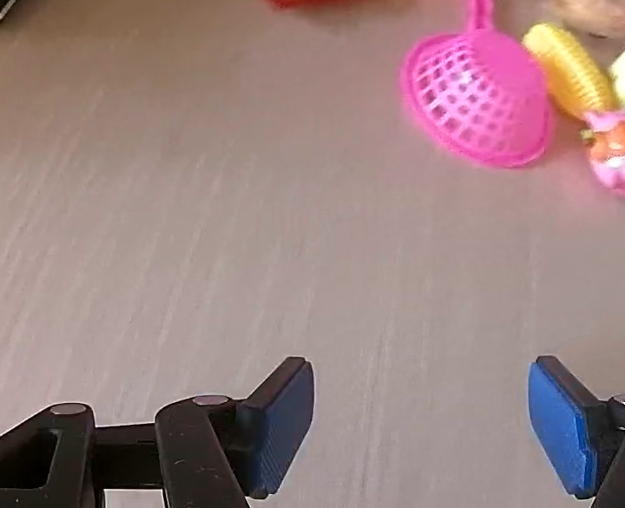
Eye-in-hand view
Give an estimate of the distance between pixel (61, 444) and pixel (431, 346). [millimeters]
177

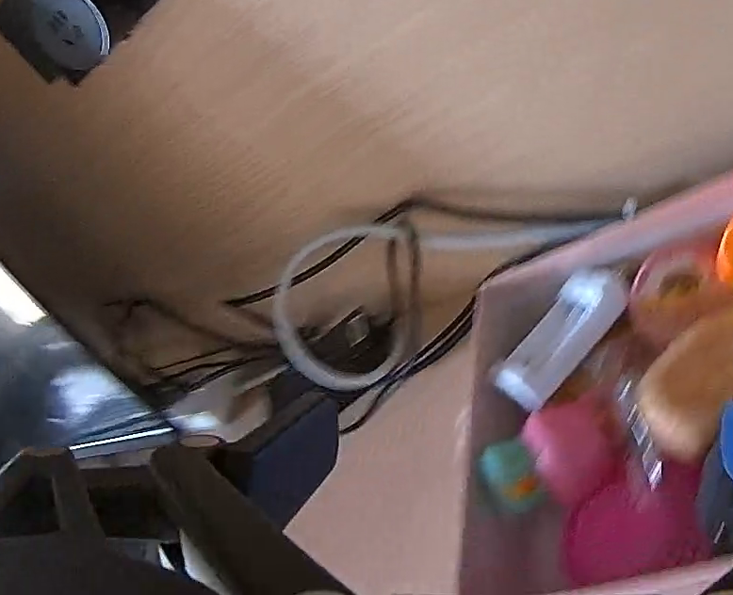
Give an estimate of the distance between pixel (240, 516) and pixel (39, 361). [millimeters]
503

